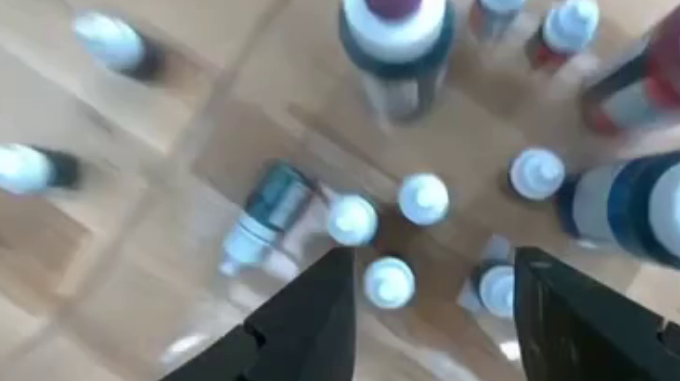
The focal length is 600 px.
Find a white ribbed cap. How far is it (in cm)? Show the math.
Location: (350, 210)
Opposite edges: (329, 220), (378, 220)
Span in pixels = 378 − 329 = 49 px
True span ≈ 1.7 cm
Depth = focal length × true span / span in pixels = 600 × 1.7 / 49 = 20.8 cm
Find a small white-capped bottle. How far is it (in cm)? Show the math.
Location: (424, 201)
Opposite edges: (423, 173), (423, 225)
Span in pixels = 225 − 173 = 52 px
True span ≈ 1.9 cm
Depth = focal length × true span / span in pixels = 600 × 1.9 / 52 = 21.9 cm
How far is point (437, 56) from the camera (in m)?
0.175
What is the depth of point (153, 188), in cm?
25.8
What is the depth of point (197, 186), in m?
0.257
